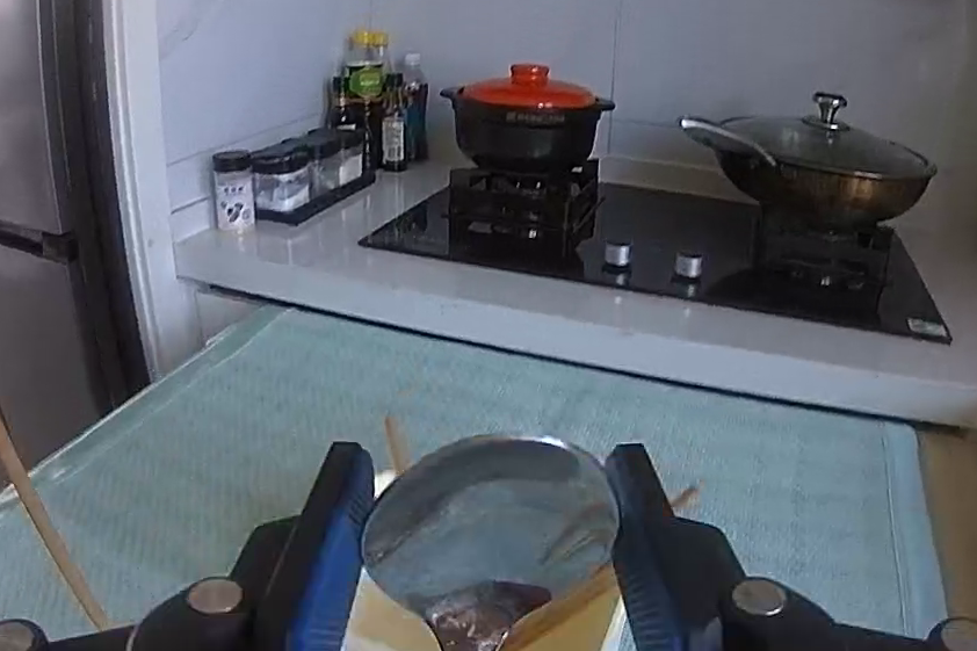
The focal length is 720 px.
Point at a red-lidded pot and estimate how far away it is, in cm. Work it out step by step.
Pixel: (530, 124)
Opposite edges: (455, 118), (599, 118)
Span in pixels = 599 - 455 = 144 px
Actual span ~ 20.1 cm
Depth = focal length * actual span / span in pixels = 720 * 20.1 / 144 = 100.5 cm
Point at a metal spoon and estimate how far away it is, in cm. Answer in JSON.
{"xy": [492, 528], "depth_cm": 10.0}
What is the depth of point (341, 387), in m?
0.716
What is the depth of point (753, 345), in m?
0.694
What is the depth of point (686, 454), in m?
0.621
